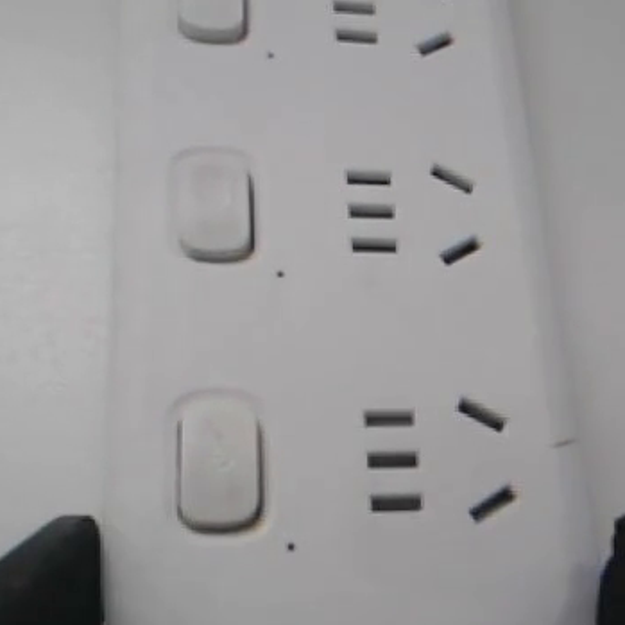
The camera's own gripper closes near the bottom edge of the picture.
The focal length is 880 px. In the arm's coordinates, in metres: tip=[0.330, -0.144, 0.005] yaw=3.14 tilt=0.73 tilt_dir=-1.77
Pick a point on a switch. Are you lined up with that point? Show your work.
Switch: at (219, 430)
Going straight down, the gripper lands at: (362, 616)
Offset right in the image ≈ -0.021 m
Offset up in the image ≈ 0.025 m
Image right, in the arm's axes = (cos(yaw), sin(yaw)) = (cos(3.14), sin(3.14)) = (-1.000, 0.002)
Image up, in the arm's axes = (-sin(yaw), cos(yaw)) = (-0.002, -1.000)
Move = offset right * image right + offset up * image up = -0.021 * (-1.000, 0.002) + 0.025 * (-0.002, -1.000) = (0.021, -0.025) m
Target = tip + move = (0.330, -0.144) + (0.021, -0.025) = (0.351, -0.169) m
Length of the move = sqrt(0.021^2 + (-0.025)^2) = 0.033 m
Lined up (within 0.02 m)? 0.033 >= 0.02, so no
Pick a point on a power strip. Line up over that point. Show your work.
Power strip: at (346, 509)
Going straight down, the gripper lands at: (362, 616)
Offset right in the image ≈ -0.003 m
Offset up in the image ≈ 0.014 m
Image right, in the arm's axes = (cos(yaw), sin(yaw)) = (cos(3.14), sin(3.14)) = (-1.000, 0.002)
Image up, in the arm's axes = (-sin(yaw), cos(yaw)) = (-0.002, -1.000)
Move = offset right * image right + offset up * image up = -0.003 * (-1.000, 0.002) + 0.014 * (-0.002, -1.000) = (0.003, -0.014) m
Target = tip + move = (0.330, -0.144) + (0.003, -0.014) = (0.333, -0.158) m
Length of the move = sqrt(0.003^2 + (-0.014)^2) = 0.014 m
Lined up before the move (within 0.02 m)? 0.014 < 0.02, so yes
